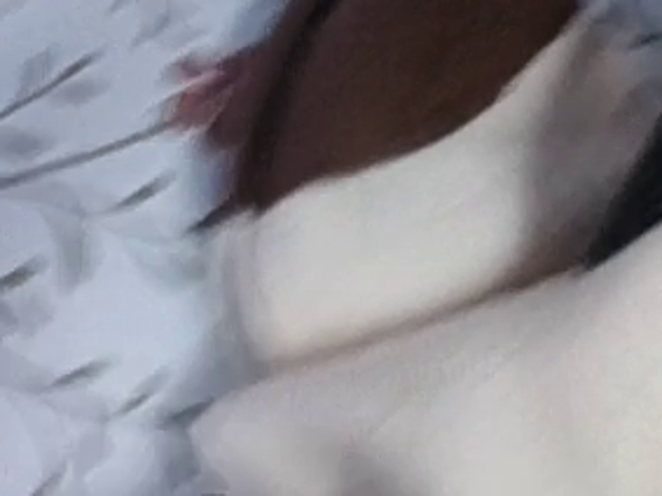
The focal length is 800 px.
For this image, determine the depth of the spot at (x=429, y=235).
The camera is 11.6 centimetres from the spot at (x=429, y=235).
Along the viewing direction, how far away is the spot at (x=639, y=183)?
About 10.0 centimetres from the camera.
The spot at (x=607, y=368) and the spot at (x=464, y=230): how much farther off is the second one?
My estimate is 2.8 centimetres.
Where along the depth axis is the spot at (x=202, y=373), counting from the camera?
Roughly 12.0 centimetres.
the depth at the spot at (x=111, y=178)?
The spot at (x=111, y=178) sits about 12.3 centimetres away.
Find the distance between the spot at (x=401, y=235) and the camera.
Looks like 11.5 centimetres.
